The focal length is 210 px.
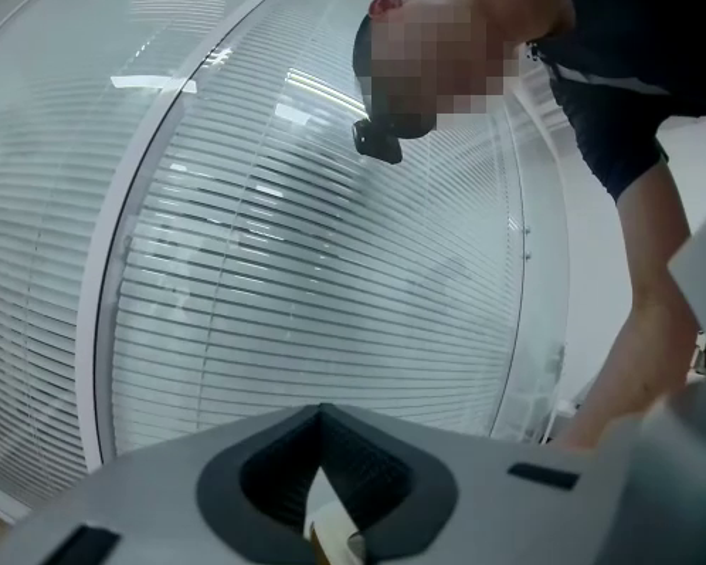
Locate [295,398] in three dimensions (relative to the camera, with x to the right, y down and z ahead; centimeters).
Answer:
(-8.0, 16.9, 27.6)

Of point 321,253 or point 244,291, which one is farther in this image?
point 321,253

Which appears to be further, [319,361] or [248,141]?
[319,361]

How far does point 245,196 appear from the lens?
0.233 metres

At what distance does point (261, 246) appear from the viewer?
246mm

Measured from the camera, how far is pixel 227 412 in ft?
0.740

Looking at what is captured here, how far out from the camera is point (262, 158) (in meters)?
0.238

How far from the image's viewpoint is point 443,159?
41.9 cm

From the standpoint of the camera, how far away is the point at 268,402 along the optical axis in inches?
10.06

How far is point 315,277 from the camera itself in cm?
28.4

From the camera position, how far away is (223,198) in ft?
0.716

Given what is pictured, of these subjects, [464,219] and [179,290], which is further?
[464,219]

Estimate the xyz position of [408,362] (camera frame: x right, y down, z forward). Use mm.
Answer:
(107, 147, 383)

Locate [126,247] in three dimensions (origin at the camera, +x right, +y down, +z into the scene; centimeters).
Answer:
(-24.6, -4.6, 15.9)

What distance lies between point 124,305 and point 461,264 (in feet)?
1.860

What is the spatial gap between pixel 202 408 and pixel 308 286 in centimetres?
22.1

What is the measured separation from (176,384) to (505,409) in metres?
0.954

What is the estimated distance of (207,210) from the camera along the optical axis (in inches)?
8.25

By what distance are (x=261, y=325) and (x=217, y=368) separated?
8.0 centimetres

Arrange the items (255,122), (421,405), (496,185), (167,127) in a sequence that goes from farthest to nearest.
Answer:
(496,185), (421,405), (255,122), (167,127)

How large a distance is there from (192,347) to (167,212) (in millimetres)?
163

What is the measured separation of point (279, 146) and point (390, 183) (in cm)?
18.1

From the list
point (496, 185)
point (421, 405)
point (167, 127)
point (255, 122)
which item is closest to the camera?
point (167, 127)
